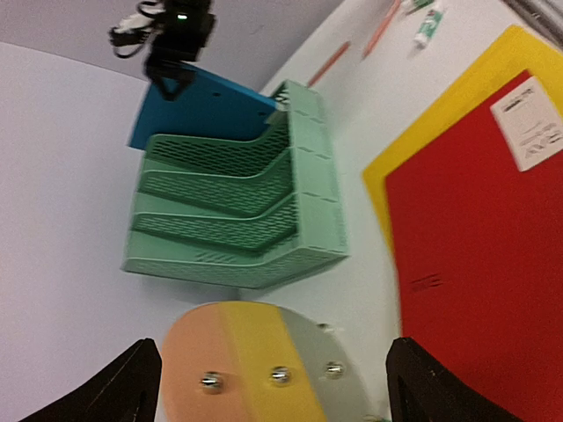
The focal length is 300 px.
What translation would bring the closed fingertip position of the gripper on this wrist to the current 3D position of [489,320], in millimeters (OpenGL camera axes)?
(188, -47, -107)

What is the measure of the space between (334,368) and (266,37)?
0.756 meters

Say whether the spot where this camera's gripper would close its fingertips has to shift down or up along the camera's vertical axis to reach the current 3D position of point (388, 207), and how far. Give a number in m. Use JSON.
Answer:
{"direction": "up", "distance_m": 0.052}

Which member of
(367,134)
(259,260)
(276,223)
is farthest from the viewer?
(259,260)

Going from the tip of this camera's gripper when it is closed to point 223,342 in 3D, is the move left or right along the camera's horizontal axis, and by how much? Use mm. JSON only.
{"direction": "left", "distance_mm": 52}

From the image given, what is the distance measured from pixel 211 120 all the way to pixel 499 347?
52.9 centimetres

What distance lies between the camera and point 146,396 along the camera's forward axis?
81 mm

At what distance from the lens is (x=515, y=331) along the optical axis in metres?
0.175

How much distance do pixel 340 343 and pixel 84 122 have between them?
0.750m

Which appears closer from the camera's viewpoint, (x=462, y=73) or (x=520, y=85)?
(x=520, y=85)

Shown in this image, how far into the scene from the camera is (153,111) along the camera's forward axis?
48.6cm

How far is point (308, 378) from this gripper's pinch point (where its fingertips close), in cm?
24.5

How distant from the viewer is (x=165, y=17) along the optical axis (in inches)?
11.82

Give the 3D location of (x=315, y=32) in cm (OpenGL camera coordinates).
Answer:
(10.3, 42.4, -64.6)

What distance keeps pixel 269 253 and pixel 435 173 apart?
1.228ft

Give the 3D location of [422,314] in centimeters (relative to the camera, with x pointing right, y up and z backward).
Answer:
(15.5, -11.3, -27.2)

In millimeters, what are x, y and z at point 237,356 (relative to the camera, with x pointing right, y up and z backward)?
(-37, -155, -281)

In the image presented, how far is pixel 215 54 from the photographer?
748mm

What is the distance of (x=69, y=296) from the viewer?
481mm

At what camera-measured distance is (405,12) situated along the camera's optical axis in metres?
0.404

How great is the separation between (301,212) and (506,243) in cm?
25.3

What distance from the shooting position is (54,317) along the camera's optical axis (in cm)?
44.4

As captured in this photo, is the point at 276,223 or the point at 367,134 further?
the point at 276,223

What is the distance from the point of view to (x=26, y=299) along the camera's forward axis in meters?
0.423

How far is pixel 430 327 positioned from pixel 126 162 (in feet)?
2.310

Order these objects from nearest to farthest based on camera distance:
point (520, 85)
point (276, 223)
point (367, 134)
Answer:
point (520, 85) < point (367, 134) < point (276, 223)

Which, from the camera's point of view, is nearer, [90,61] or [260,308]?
[260,308]
